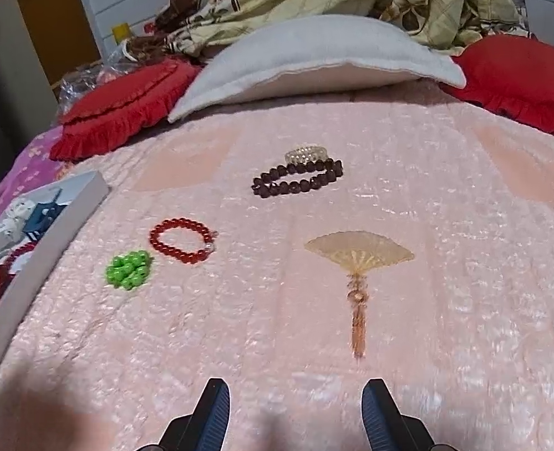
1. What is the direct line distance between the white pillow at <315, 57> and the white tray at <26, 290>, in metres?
about 0.437 m
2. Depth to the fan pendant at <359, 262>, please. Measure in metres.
about 0.225 m
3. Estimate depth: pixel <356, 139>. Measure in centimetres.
about 36.5 cm
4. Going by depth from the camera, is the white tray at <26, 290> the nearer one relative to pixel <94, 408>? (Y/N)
N
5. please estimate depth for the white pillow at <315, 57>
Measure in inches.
about 16.9 in
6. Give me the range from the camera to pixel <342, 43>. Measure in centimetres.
about 42.2 cm
